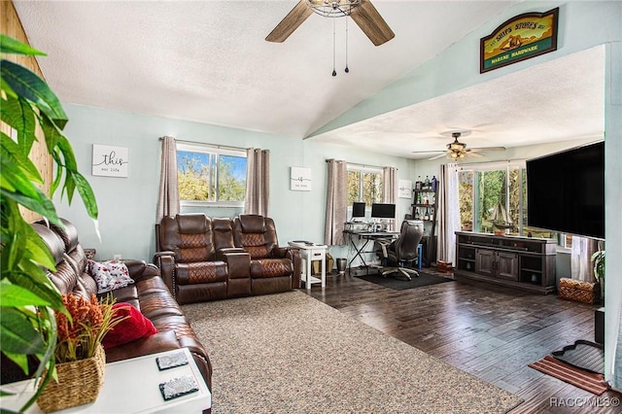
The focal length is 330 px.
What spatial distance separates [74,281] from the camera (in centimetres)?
249

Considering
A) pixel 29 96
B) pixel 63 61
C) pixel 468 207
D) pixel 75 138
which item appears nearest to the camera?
pixel 29 96

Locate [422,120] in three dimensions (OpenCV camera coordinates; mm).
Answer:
(1482, -1146, 4430)

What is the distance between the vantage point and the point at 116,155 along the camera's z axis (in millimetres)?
4395

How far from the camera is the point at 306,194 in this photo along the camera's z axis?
602cm

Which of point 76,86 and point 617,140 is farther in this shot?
point 76,86

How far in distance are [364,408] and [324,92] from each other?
3.61 m

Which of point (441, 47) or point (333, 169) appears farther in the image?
point (333, 169)

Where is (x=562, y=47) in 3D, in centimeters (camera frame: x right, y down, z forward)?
(197, -125, 261)

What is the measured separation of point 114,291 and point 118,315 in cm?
168

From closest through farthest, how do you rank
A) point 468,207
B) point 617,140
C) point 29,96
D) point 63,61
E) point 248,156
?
point 29,96
point 617,140
point 63,61
point 248,156
point 468,207

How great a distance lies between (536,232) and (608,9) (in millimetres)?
4224

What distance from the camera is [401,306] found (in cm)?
406

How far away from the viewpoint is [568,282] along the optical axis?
4590mm

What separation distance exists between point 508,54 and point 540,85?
0.49 metres

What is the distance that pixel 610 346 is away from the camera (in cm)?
231

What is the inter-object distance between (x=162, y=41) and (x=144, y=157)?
1.93 m

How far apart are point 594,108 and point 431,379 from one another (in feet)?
11.6

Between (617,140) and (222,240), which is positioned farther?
(222,240)

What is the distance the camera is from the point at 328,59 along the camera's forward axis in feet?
12.0

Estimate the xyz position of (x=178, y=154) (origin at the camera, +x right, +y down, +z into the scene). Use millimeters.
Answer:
(-1960, -783, 4914)

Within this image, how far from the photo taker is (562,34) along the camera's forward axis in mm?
2617

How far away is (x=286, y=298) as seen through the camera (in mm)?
4312
